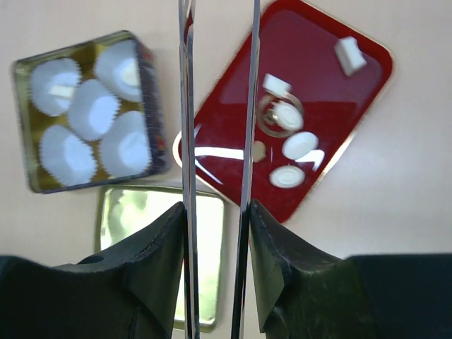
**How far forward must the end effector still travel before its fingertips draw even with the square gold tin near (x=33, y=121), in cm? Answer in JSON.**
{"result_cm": 19.8}

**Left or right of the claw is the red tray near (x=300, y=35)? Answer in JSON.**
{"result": "right"}

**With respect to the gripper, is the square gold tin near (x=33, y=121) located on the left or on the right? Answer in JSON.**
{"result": "left"}

